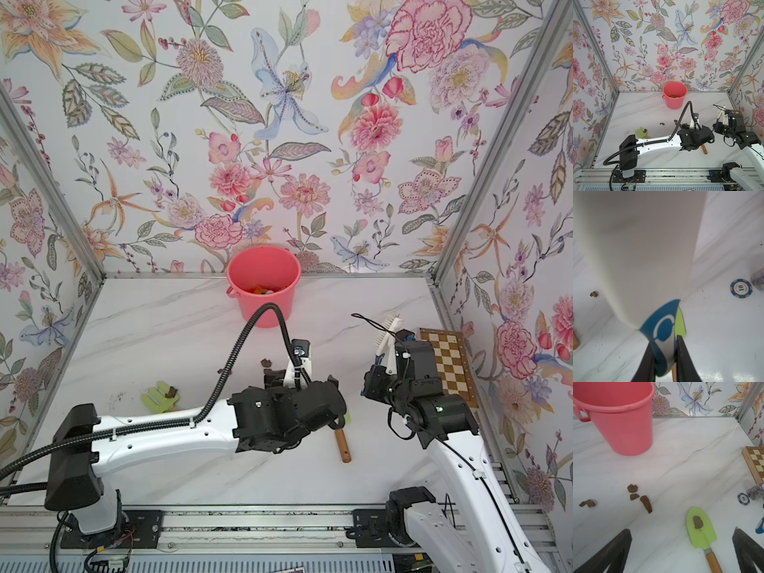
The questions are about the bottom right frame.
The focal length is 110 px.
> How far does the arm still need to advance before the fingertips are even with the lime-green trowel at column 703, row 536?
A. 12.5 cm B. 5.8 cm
A
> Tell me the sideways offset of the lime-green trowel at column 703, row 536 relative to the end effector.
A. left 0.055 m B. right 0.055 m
B
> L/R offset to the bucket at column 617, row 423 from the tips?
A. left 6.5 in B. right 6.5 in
A
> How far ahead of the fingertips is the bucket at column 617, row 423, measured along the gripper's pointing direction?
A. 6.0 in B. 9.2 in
B
